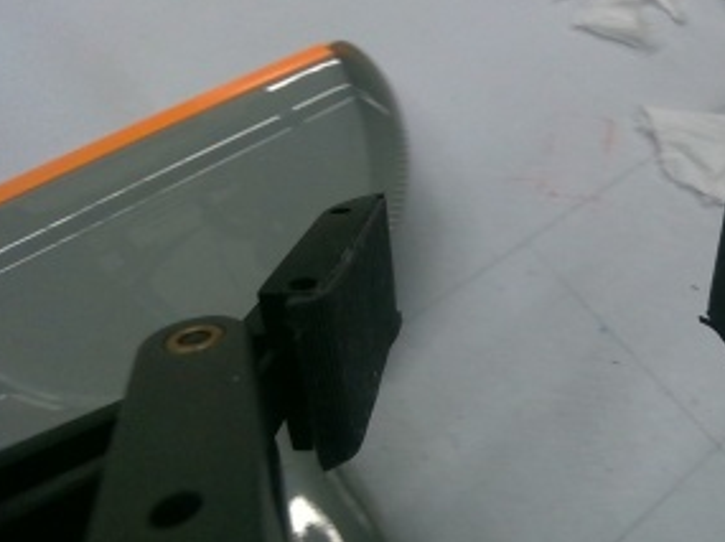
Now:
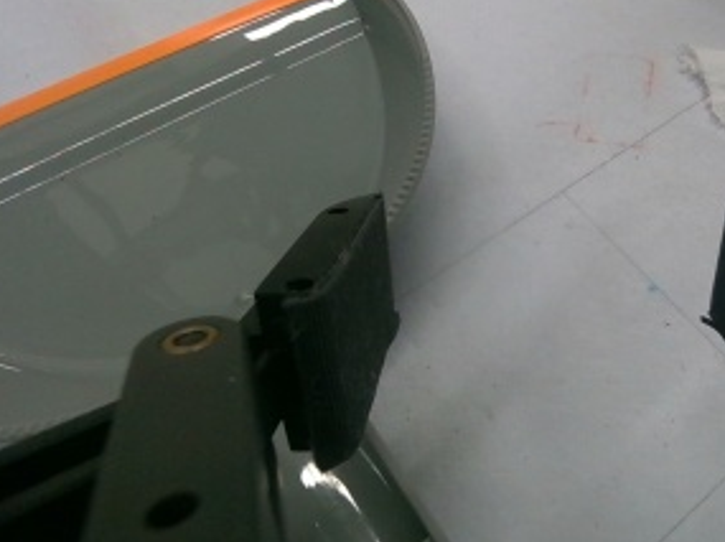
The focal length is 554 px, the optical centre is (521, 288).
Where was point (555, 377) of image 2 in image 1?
[514, 410]
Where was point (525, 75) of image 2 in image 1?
[496, 135]
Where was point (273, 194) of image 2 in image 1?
[269, 246]
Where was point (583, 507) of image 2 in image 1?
[535, 525]
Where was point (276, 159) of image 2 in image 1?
[272, 214]
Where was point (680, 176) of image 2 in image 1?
[632, 227]
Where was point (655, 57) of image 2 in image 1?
[613, 117]
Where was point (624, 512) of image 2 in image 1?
[571, 530]
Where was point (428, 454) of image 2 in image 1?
[400, 478]
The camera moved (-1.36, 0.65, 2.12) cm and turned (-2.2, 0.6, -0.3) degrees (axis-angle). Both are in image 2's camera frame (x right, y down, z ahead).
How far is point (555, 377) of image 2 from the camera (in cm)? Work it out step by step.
Match in image 1: (514, 410)
Lens distortion: small
Corrected for the turn = (514, 410) rotated by (2.2, -0.6, 0.3) degrees = (508, 388)
Parallax in x = 508 - 555 = -47 px
Pixels from centre = 508 - 521 = -13 px
Depth = (focal length * move right - pixels from centre * move ahead) / parallax = (554 * (-1.36) - (-13) * 2.12) / (-47) = (-753.44 - (-27.56)) / (-47) = -725.88 / (-47) = 15.4 cm
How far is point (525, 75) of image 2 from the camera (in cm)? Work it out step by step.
Match in image 1: (496, 135)
Lens distortion: small
Corrected for the turn = (496, 135) rotated by (2.2, -0.6, 0.3) degrees = (491, 112)
Parallax in y = 112 - 75 = 37 px
Pixels from centre = 112 - 288 = -176 px
Depth = (focal length * move down - pixels from centre * move ahead) / parallax = (554 * 0.65 - (-176) * 2.12) / 37 = (360.1 - (-373.12)) / 37 = 733.22 / 37 = 19.8 cm
